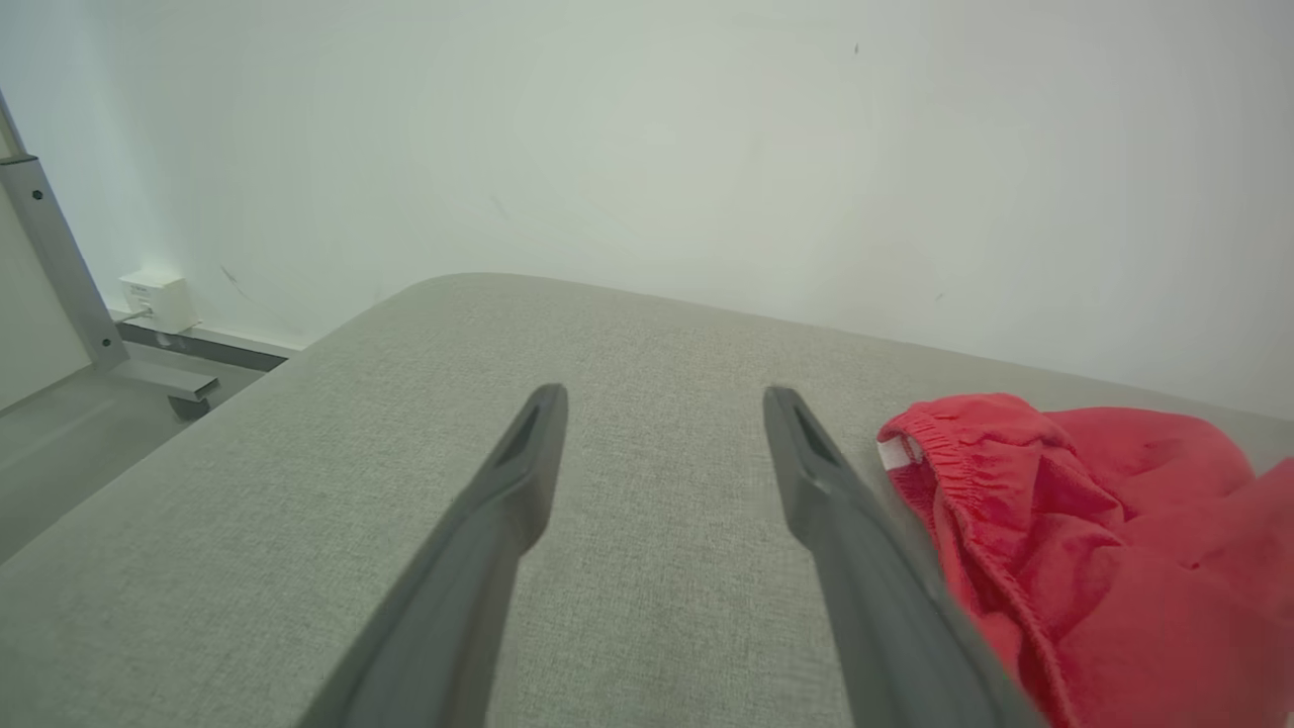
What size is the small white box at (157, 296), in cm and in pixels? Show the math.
Real span ≈ 10.7 cm
Edges: (150, 270), (169, 333)
Apparent span = √((169 - 150)² + (333 - 270)²) = 66 px
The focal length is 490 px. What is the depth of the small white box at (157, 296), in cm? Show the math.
Depth = focal length · real span / apparent span = 490 · 10.7 / 66 = 79.4 cm
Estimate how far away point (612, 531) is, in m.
0.237
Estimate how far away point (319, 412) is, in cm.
29.6
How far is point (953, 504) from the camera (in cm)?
21.9
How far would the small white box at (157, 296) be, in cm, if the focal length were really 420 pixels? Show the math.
Depth = focal length · real span / apparent span = 420 · 10.7 / 66 = 68.1 cm
